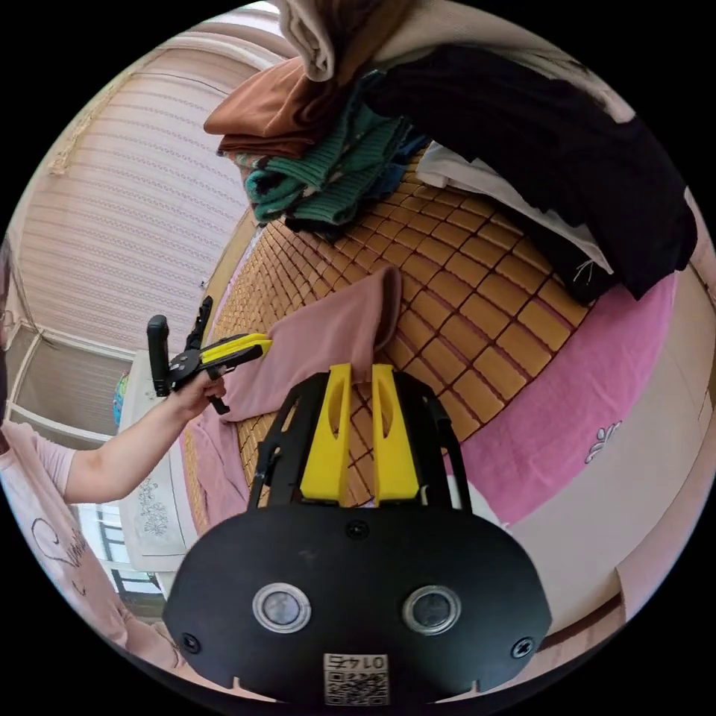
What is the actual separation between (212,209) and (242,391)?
1.56 meters

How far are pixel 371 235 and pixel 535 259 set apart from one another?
187 mm

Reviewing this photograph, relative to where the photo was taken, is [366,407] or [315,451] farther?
[366,407]

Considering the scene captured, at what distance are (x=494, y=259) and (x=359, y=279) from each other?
0.14 metres

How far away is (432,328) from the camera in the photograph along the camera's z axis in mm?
163

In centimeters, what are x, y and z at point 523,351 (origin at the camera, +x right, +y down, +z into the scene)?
(11.1, -0.9, 11.6)

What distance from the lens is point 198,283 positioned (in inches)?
53.36

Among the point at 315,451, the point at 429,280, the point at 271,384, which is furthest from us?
the point at 271,384

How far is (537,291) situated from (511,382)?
0.07 m

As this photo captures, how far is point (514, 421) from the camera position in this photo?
0.11m

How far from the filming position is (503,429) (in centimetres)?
11.7

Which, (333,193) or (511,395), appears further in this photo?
(333,193)

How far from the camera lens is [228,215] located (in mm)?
1106

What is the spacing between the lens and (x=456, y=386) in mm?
144

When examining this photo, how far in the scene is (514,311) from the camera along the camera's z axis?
0.402 ft

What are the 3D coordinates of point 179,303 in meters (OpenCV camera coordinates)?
(-1.589, -0.536, 1.364)

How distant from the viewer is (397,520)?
0.04 meters

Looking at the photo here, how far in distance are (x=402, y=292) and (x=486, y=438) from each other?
14.4 cm

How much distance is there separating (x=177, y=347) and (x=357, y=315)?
2.34m

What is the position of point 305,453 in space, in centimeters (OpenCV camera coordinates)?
(-2.0, 3.2, 7.0)

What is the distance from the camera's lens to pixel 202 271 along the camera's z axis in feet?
4.28

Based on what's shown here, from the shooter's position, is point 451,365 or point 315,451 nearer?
point 315,451

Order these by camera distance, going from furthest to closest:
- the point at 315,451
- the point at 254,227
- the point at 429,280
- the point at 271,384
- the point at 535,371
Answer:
1. the point at 254,227
2. the point at 271,384
3. the point at 429,280
4. the point at 535,371
5. the point at 315,451
